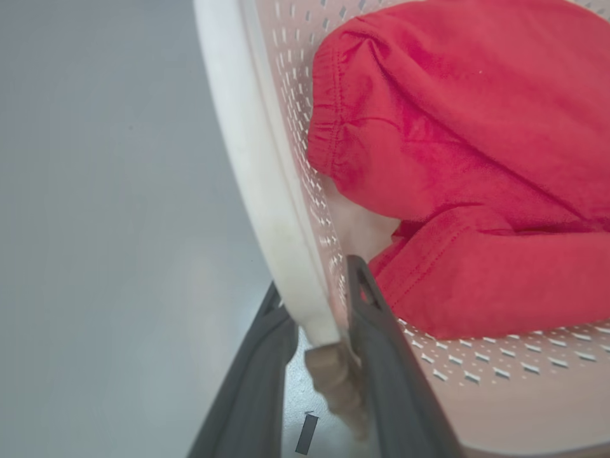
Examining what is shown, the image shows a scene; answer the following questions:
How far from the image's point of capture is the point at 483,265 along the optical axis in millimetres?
124

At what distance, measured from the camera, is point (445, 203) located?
0.145 meters

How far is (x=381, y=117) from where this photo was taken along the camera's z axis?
140 millimetres

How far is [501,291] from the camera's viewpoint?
4.81 inches

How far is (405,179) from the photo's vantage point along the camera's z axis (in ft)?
0.466
